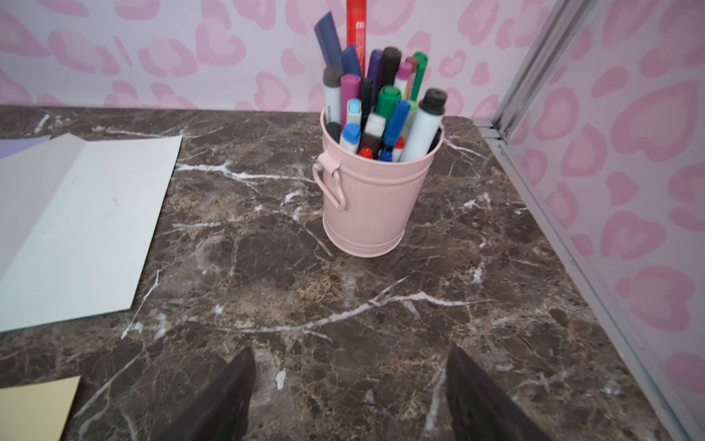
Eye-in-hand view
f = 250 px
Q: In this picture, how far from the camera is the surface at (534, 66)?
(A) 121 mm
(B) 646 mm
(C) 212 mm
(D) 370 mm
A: D
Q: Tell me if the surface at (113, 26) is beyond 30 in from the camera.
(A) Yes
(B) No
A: B
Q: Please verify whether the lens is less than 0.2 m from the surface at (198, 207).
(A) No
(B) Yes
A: A
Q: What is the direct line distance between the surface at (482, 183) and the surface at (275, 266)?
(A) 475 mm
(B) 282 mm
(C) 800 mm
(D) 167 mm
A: B
